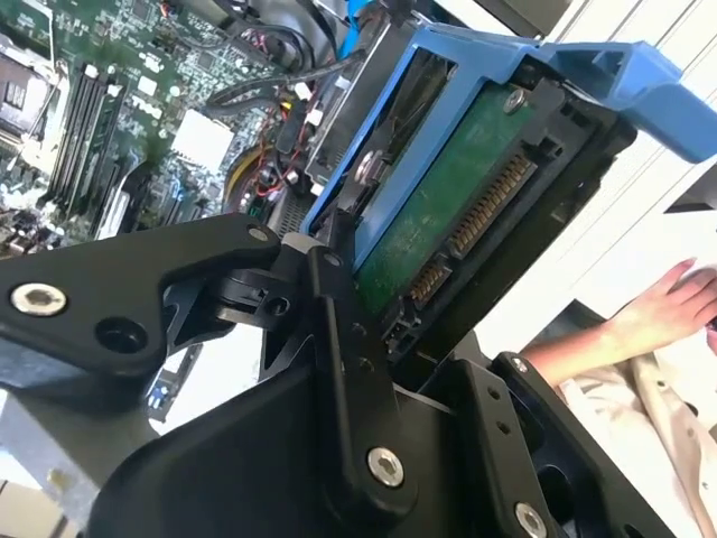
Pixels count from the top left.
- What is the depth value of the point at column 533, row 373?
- 4.6 in.
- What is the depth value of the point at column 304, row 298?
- 4.1 in.
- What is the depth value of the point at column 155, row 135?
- 16.1 in.
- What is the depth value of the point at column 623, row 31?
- 14.6 in.
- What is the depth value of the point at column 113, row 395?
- 2.5 in.
